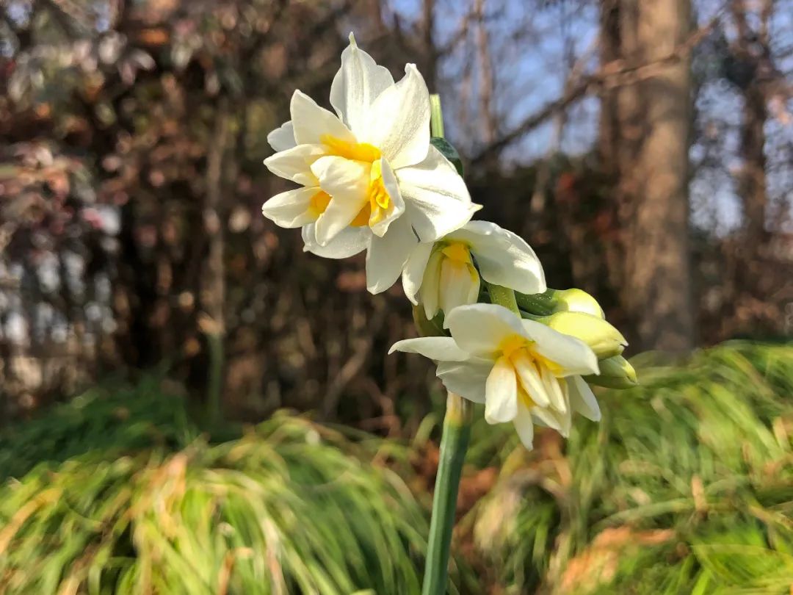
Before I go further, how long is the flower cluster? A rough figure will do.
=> ~3 in.
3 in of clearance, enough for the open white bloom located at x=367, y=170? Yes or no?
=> Yes.
